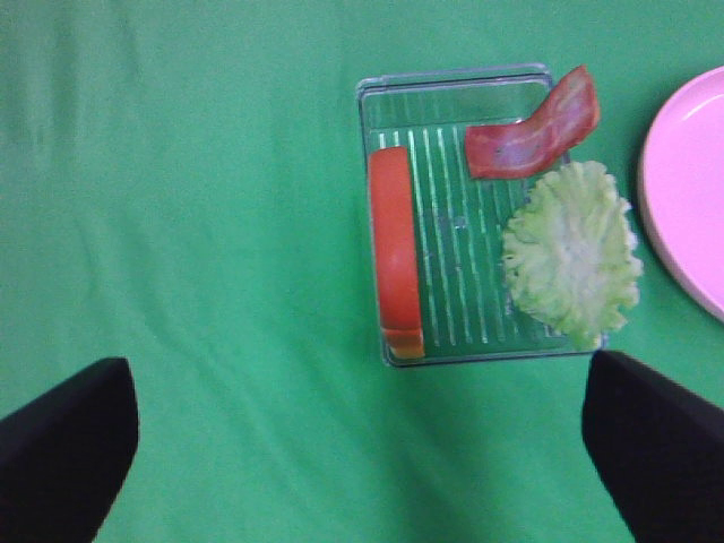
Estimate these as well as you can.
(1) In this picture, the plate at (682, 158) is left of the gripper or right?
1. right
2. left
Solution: 1
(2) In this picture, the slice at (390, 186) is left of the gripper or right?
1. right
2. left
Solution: 1
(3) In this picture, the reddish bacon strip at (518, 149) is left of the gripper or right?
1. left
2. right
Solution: 2
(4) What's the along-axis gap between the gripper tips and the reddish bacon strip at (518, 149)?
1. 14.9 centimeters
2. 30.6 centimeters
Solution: 2
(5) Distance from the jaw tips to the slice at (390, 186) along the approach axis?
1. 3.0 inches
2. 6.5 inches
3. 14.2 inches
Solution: 2
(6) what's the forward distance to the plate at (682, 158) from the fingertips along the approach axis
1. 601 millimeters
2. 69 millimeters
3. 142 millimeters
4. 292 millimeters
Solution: 4
